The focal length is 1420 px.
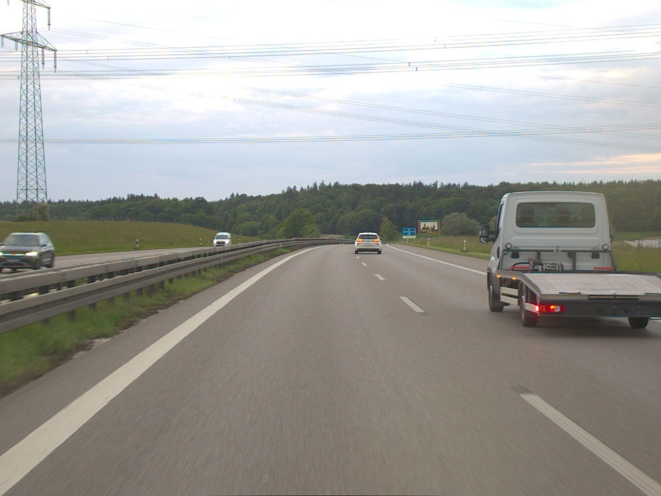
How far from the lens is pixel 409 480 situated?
8582 mm

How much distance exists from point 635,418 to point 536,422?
2.84ft

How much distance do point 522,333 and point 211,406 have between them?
958 cm

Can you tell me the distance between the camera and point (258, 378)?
14372 mm

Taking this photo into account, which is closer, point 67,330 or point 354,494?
point 354,494

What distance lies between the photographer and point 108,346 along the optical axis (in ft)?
59.8

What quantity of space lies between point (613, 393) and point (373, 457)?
173 inches

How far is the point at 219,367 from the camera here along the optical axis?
15392 mm

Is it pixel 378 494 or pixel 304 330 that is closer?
pixel 378 494

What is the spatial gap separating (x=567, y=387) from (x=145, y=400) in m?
4.16

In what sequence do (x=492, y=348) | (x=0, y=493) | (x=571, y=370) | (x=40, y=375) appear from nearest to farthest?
1. (x=0, y=493)
2. (x=40, y=375)
3. (x=571, y=370)
4. (x=492, y=348)

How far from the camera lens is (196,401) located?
40.7 ft

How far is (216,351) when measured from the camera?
17.4m

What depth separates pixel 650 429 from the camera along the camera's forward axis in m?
10.9

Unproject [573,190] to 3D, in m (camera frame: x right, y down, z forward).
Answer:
(4.04, -0.95, 23.59)

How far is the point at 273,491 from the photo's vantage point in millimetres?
8223

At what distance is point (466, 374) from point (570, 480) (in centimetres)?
623

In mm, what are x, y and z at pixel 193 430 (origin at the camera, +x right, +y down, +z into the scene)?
(-1038, 1375, 10711)

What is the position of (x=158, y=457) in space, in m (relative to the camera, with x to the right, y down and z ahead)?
(-1.14, 1.37, 9.36)

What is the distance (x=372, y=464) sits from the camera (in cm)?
916

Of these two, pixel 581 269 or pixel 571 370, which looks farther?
pixel 581 269

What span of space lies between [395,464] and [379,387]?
4.46m

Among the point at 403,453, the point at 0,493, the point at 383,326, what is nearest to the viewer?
the point at 0,493
